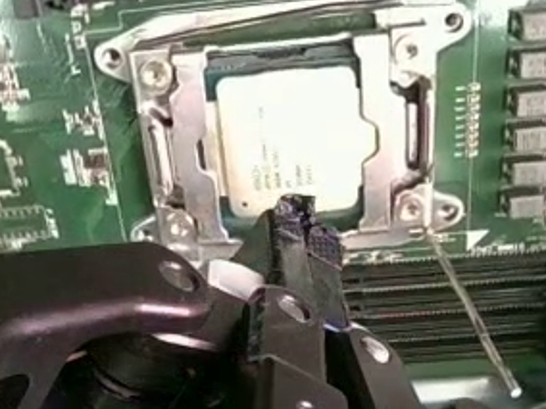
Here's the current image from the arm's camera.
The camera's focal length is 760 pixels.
Prompt: the spot at column 64, row 287 vs the cpu cover at column 162, row 150, which is further away
Response: the cpu cover at column 162, row 150

Prompt: Tell me the distance between the camera and the thin metal locking lever at column 483, row 336. (Unit: centimetres)
Response: around 24.5cm

Prompt: The cpu cover at column 162, row 150 to the thin metal locking lever at column 483, row 336, how far? (Unit: centimetres)
Response: around 11.8cm

Prompt: Compute the depth of the spot at column 389, row 365 in camera coordinates. (Unit: centimetres)
Response: around 12.4cm

Prompt: camera to the spot at column 366, row 73 distance pls
(Unit: centimetres)
Response: around 21.3cm

Prompt: How far is the spot at column 541, row 118 from where the picture was taken? (Unit: centimetres)
Response: around 22.4cm

Prompt: The spot at column 58, row 377 and the spot at column 102, row 175: which of them is farther from the lens?
Response: the spot at column 102, row 175

